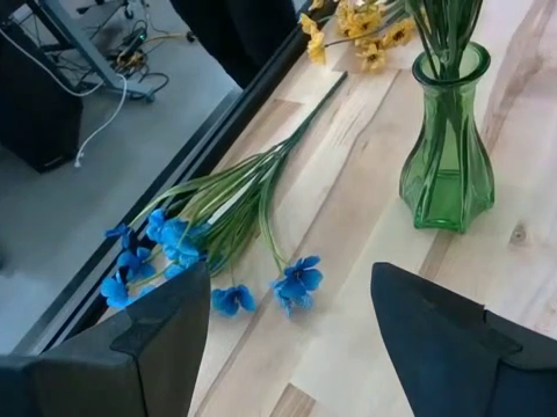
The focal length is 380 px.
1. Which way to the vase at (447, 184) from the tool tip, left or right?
Right.
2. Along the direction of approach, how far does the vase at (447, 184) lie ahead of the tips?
145 mm.
